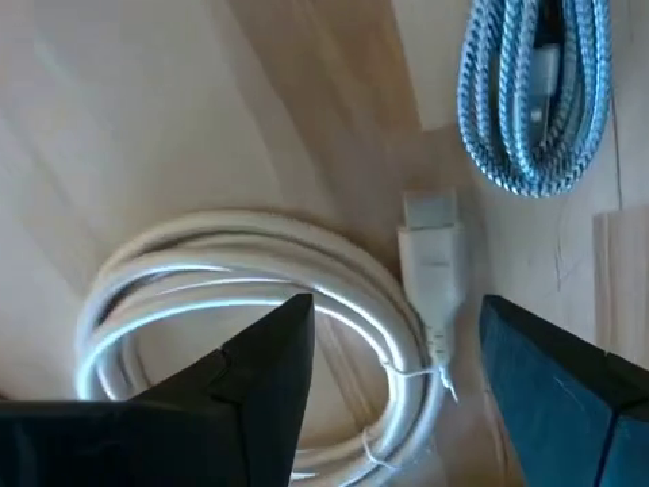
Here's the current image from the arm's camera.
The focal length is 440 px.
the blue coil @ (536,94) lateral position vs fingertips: 1.3 in to the right
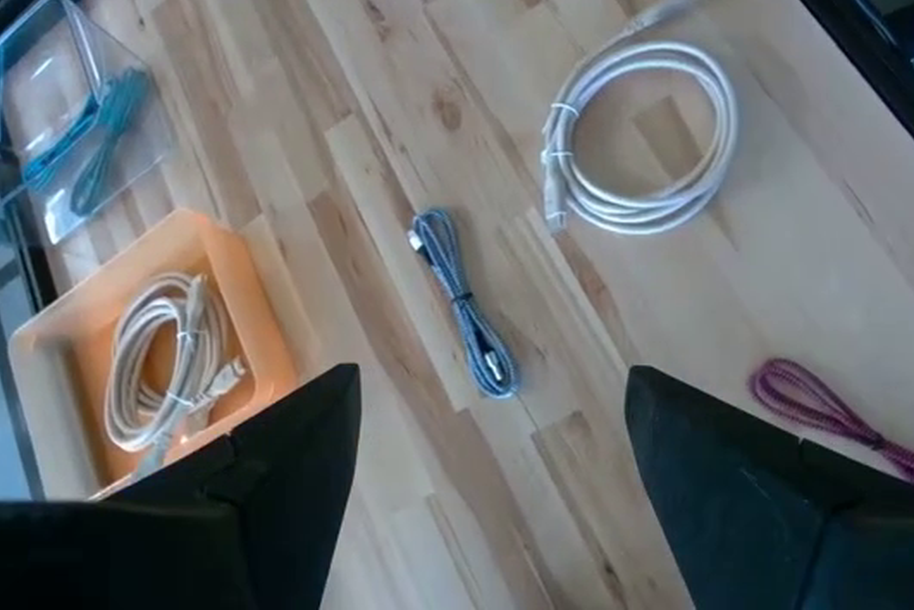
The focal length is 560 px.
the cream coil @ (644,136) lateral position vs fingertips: 5.4 in to the right
